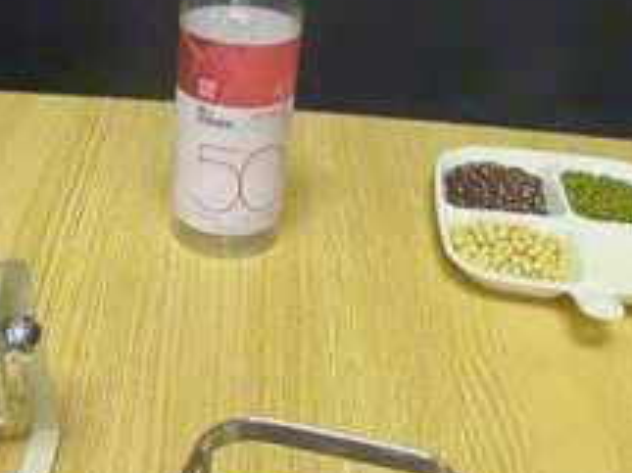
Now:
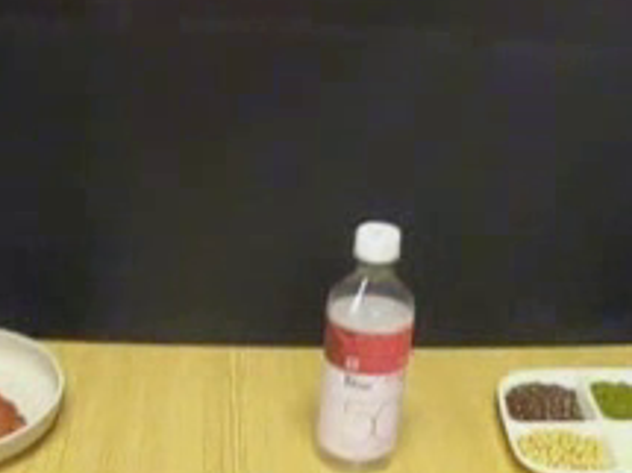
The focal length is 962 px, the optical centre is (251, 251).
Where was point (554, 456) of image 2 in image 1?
[498, 257]
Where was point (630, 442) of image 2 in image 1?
[607, 249]
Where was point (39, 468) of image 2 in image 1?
out of view
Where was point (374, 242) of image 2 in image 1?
out of view
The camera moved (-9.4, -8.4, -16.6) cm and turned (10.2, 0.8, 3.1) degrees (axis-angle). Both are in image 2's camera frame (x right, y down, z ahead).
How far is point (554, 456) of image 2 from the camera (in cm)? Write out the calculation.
In image 1: (498, 257)
Lens distortion: too large to triangulate
Estimated depth: about 62.7 cm
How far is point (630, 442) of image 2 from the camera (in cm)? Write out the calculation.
In image 1: (607, 249)
Lens distortion: too large to triangulate
Estimated depth: about 63.6 cm
